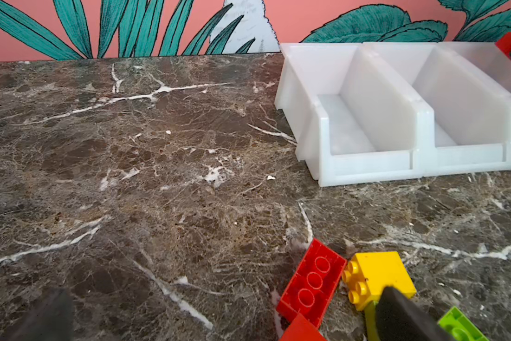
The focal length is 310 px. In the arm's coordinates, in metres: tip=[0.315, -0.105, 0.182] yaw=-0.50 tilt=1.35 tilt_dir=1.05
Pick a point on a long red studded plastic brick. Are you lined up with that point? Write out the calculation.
Long red studded plastic brick: pixel (311, 287)
Where the gripper would land if lowered vertically: below the image
Offset right in the image ≈ 0.084 m
Offset up in the image ≈ 0.071 m
Image right, in the arm's axes = (cos(yaw), sin(yaw)) = (cos(-0.50), sin(-0.50)) = (0.878, -0.479)
Image up, in the arm's axes = (-sin(yaw), cos(yaw)) = (0.479, 0.878)
Move = offset right × image right + offset up × image up = 0.084 × (0.878, -0.479) + 0.071 × (0.479, 0.878) = (0.108, 0.022) m
New position = tip + move = (0.315, -0.105) + (0.108, 0.022) = (0.423, -0.083) m
Distance to move = √(0.108² + 0.022²) = 0.110 m
Lined up (within 0.02 m)? 0.110 ≥ 0.02, so no
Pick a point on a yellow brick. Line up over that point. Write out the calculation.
Yellow brick: pixel (373, 271)
Where the gripper would land if lowered vertically: below the image
Offset right in the image ≈ 0.138 m
Offset up in the image ≈ 0.083 m
Image right, in the arm's axes = (cos(yaw), sin(yaw)) = (cos(-0.50), sin(-0.50)) = (0.878, -0.479)
Image up, in the arm's axes = (-sin(yaw), cos(yaw)) = (0.479, 0.878)
Move = offset right × image right + offset up × image up = 0.138 × (0.878, -0.479) + 0.083 × (0.479, 0.878) = (0.161, 0.007) m
New position = tip + move = (0.315, -0.105) + (0.161, 0.007) = (0.476, -0.098) m
Distance to move = √(0.161² + 0.007²) = 0.161 m
Lined up already (within 0.02 m)? 0.161 ≥ 0.02, so no
